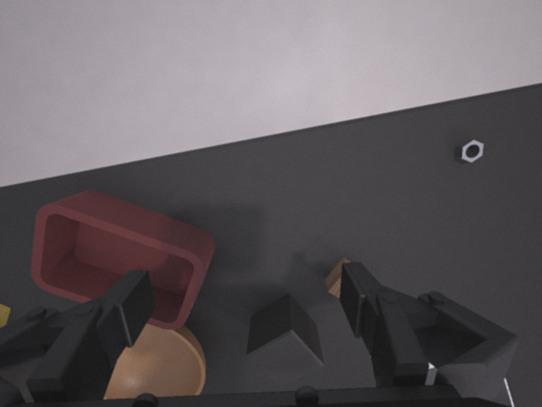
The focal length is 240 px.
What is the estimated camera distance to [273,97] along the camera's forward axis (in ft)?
2.404

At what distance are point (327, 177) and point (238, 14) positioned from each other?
716 millimetres

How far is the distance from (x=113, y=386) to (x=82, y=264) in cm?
11.7

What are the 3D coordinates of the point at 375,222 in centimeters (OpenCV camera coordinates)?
(7.9, 1.4, 18.5)

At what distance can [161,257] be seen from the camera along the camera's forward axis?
0.195 m

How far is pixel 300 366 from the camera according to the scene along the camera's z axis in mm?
177

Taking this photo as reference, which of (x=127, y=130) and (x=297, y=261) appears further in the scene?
(x=127, y=130)

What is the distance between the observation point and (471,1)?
0.649 m

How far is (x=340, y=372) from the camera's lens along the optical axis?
0.234 meters

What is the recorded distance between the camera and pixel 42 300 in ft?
0.705

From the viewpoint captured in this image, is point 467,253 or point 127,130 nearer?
point 467,253

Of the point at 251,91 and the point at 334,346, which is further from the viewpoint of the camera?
the point at 251,91

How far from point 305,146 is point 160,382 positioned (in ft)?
0.824

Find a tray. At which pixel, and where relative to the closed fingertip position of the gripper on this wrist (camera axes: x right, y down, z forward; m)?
(108,256), offset (-0.120, 0.007, 0.091)

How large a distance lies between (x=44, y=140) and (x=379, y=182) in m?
1.036

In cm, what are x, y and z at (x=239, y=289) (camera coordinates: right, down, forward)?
(-2.7, 7.3, 20.6)

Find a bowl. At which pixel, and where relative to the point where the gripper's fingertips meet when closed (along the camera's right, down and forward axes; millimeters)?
[159,365], offset (-95, 119, 125)

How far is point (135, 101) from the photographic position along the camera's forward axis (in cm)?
74.5

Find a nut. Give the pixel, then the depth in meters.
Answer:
(472, 154), 0.164 meters

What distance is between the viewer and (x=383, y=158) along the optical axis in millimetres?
170
